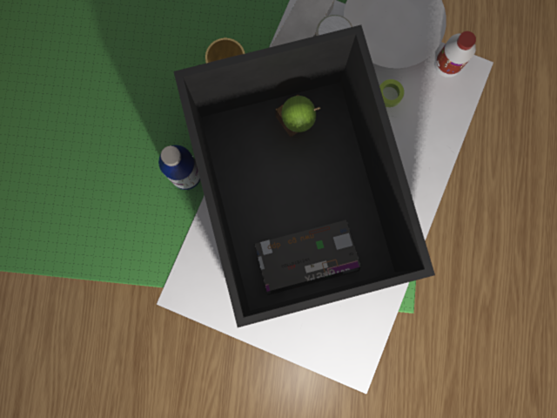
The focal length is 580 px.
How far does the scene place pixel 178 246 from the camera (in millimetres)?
1073

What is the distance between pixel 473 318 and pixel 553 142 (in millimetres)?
669

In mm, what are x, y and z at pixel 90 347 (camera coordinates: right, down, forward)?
(-616, 453, 1896)

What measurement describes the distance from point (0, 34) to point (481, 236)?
1541mm

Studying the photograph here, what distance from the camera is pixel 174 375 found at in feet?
6.188

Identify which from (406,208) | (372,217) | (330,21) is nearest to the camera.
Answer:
(406,208)

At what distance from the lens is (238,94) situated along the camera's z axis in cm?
103.0

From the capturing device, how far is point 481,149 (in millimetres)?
1989

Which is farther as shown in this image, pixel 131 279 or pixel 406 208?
pixel 131 279

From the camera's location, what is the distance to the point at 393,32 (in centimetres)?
112.3

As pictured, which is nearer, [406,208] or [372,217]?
[406,208]

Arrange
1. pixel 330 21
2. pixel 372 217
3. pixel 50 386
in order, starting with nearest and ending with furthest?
pixel 330 21 < pixel 372 217 < pixel 50 386

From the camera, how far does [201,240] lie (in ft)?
3.521

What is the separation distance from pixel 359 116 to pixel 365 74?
0.123 meters

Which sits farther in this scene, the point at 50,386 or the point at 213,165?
the point at 50,386

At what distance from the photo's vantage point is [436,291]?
1.926m

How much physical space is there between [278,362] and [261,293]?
905mm

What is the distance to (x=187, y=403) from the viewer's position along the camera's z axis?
187.5cm

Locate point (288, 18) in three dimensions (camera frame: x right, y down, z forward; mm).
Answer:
(19, -358, 1086)

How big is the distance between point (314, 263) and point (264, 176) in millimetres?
194

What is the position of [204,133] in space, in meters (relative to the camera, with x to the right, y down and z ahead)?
(-0.139, -0.142, 1.088)

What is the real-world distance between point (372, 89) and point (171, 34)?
0.455m

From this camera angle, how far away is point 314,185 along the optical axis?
1.085 meters
